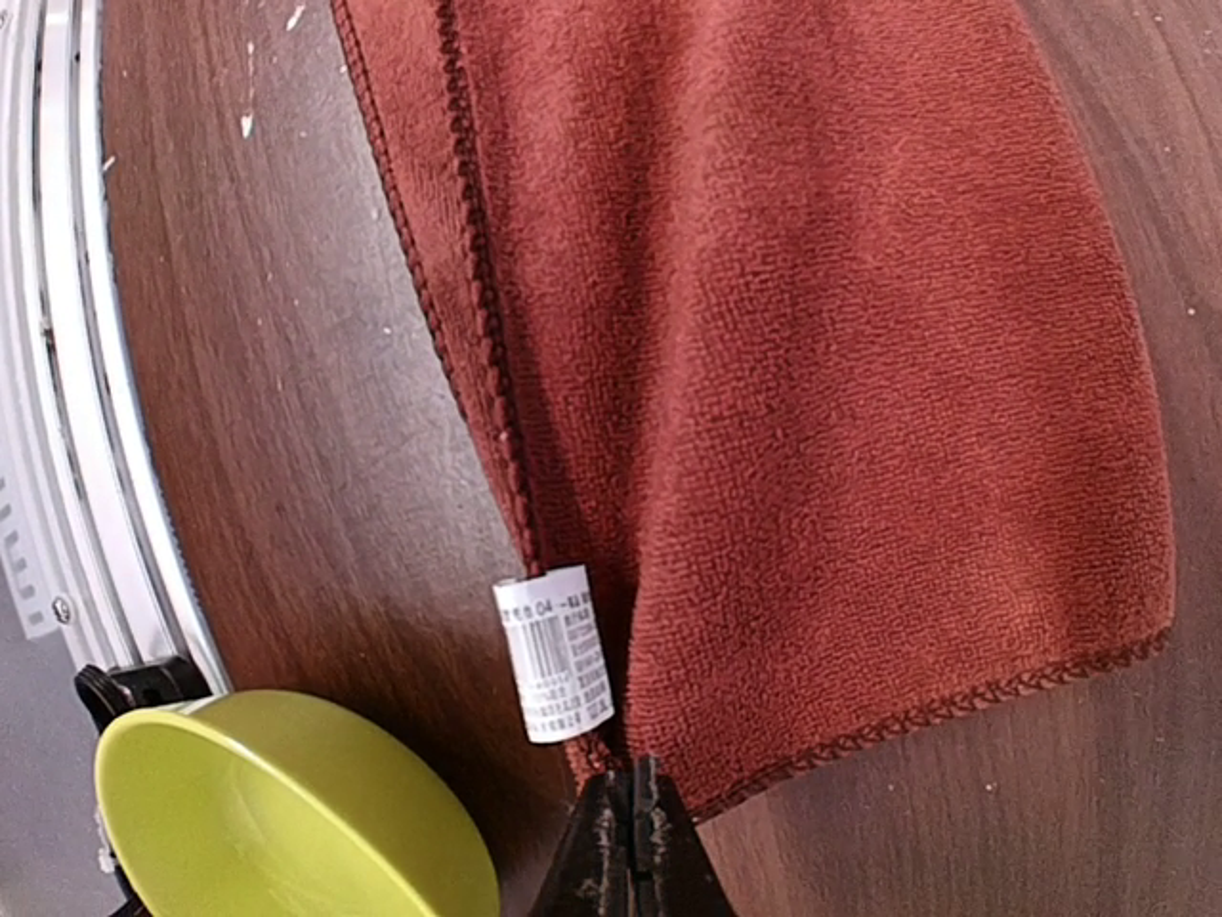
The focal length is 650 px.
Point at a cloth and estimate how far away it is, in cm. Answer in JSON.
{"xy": [778, 306], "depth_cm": 10.7}
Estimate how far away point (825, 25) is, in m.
0.101
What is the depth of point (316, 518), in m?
0.146
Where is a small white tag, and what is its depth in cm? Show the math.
Location: (548, 610)
Edge pixels: (513, 666), (601, 645)
Size in the image = sqrt((601 - 513)**2 + (666 - 645)**2) = 90 px
True size ~ 1.4 cm
Depth = focal length * true size / size in the image = 650 * 1.4 / 90 = 10.1 cm
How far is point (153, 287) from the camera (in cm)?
15.1
